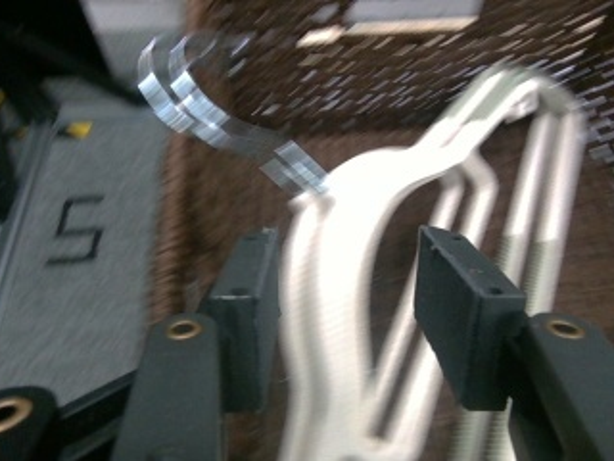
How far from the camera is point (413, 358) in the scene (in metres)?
0.21

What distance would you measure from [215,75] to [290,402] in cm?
16.7

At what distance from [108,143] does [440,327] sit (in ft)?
3.66

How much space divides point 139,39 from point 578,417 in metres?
1.50

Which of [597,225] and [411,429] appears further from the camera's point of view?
[597,225]

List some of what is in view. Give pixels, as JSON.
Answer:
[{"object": "blurred hanger", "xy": [390, 181]}]

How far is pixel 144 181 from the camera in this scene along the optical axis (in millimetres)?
982

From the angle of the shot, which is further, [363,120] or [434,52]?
[363,120]

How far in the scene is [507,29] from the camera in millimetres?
261

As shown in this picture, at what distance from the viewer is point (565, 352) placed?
61 millimetres

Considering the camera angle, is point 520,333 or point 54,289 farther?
point 54,289

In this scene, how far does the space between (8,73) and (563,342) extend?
45.28 inches

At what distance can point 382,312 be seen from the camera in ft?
0.74

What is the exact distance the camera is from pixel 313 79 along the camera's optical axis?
27.2 cm

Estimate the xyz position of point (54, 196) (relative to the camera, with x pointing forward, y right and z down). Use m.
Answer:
(0.954, -0.572, -0.076)

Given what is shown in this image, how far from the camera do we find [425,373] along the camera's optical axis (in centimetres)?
20.6

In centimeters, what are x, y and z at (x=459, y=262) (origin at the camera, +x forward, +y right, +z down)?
(8.4, 3.1, 0.6)

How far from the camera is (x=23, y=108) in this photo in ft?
3.22
